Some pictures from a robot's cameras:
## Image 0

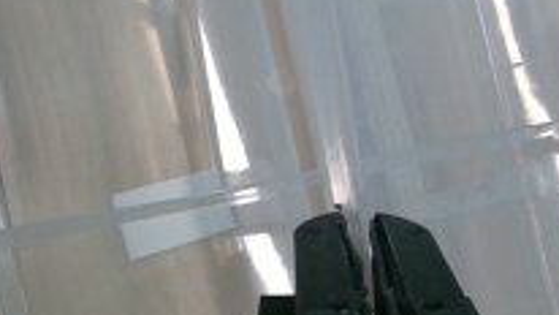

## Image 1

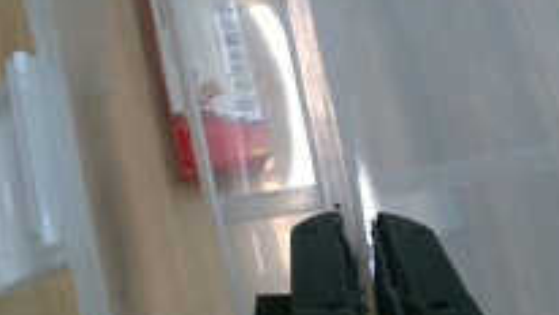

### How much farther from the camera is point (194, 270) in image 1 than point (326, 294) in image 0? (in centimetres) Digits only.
18.7

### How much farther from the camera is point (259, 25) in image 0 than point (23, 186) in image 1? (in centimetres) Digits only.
11.1

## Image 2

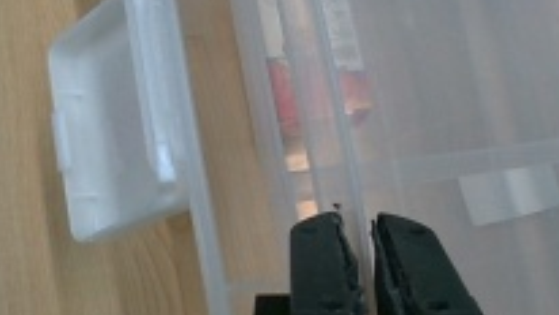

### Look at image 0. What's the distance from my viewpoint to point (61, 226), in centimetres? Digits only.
26.7

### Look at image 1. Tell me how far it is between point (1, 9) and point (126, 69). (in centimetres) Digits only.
6.4

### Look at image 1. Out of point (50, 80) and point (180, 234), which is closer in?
point (50, 80)

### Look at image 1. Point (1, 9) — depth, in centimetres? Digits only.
29.4

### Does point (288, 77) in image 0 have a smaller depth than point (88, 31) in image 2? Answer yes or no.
No.

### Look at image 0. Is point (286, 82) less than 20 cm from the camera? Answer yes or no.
No.

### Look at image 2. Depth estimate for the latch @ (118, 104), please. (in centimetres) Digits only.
18.4

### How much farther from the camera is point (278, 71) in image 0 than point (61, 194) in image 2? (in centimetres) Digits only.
7.2

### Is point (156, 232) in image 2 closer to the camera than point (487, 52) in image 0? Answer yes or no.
Yes.

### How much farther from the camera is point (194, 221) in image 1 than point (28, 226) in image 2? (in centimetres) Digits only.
4.4

